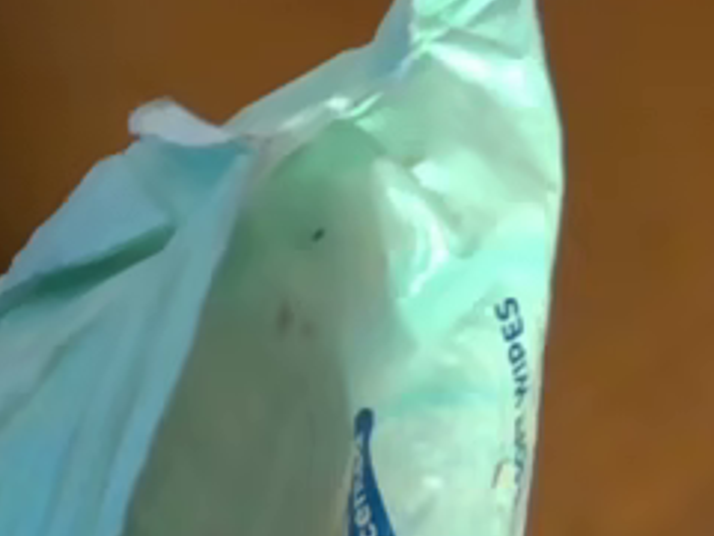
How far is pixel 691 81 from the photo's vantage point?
427 mm

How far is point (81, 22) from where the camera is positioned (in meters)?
0.231

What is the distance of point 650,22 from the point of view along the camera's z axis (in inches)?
16.14

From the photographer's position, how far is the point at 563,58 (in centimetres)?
36.7

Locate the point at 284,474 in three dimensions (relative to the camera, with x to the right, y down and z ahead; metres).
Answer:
(-0.006, 0.017, 0.079)

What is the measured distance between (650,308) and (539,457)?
88mm

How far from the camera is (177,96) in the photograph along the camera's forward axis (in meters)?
0.247

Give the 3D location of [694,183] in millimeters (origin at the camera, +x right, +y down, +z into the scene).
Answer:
(129, -32, 421)

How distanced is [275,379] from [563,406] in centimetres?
27.5

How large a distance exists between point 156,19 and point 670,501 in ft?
0.857

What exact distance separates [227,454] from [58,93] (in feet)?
0.555

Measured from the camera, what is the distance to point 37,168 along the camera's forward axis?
21.7 cm

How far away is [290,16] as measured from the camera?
0.278 meters

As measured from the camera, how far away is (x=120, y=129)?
0.233m

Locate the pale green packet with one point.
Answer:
[224, 507]
